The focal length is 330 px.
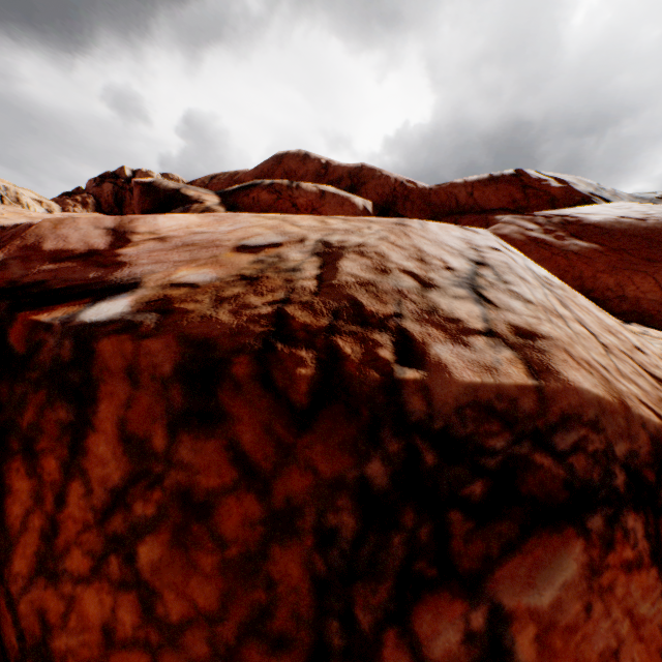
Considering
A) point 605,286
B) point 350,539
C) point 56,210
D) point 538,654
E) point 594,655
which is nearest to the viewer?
point 350,539

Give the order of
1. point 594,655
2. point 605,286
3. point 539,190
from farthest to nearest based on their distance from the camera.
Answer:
point 539,190, point 605,286, point 594,655

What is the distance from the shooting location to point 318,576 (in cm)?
196

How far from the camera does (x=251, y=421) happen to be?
205 cm

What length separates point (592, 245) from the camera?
11.0 meters

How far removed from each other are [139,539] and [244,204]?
573 inches

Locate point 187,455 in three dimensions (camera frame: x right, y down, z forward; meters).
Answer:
(-0.93, 0.81, 2.16)

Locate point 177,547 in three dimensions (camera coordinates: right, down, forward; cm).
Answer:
(-97, 137, 210)

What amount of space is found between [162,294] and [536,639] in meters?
3.78

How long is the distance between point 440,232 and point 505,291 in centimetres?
153

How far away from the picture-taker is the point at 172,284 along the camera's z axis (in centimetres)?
312

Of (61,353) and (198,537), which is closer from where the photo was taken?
(198,537)

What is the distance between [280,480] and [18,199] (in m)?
68.3

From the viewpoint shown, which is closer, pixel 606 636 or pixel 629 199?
pixel 606 636

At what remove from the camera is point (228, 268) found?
3447 millimetres

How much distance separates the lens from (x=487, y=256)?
4.55 meters

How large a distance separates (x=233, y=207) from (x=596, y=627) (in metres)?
15.3

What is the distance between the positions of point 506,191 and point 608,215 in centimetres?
429

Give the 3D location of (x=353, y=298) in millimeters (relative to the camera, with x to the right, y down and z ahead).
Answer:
(202, -296, 3006)

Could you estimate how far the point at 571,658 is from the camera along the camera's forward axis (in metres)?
2.25

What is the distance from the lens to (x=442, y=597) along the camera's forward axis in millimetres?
2059

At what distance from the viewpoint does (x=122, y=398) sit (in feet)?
7.83

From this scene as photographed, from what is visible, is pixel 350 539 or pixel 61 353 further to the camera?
pixel 61 353
